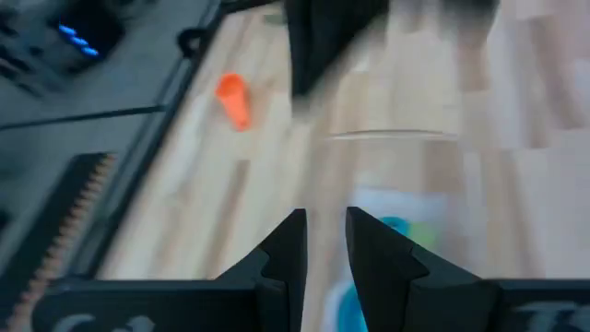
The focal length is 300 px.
depth separation the orange cup at (235, 99) to pixel (273, 29) (cm)	12.9
viewer distance to pixel (355, 302) (cm)	27.9
distance from the orange cup at (235, 99) to pixel (326, 188) (cm)	26.2
measured depth of pixel (105, 34) (cm)	320.8
viewer distance to pixel (187, 205) (cm)	50.4
depth at pixel (402, 204) (cm)	37.7
lens-to-pixel (30, 93) distance (cm)	335.6
